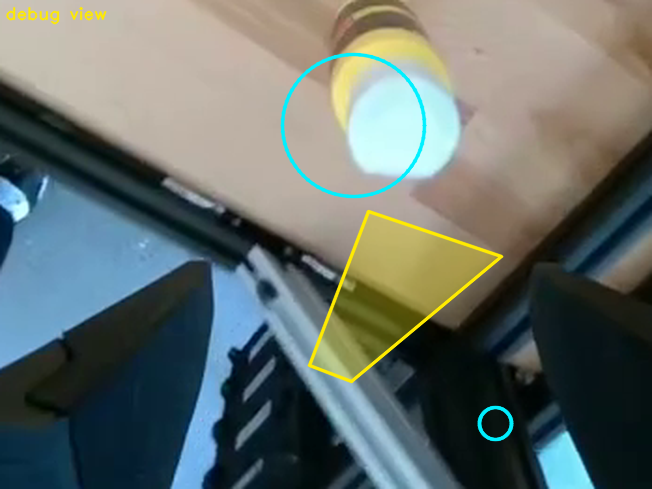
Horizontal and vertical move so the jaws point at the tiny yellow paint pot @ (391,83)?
Right: 0.6 cm / up: 2.9 cm
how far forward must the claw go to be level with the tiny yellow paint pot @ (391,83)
4.4 cm
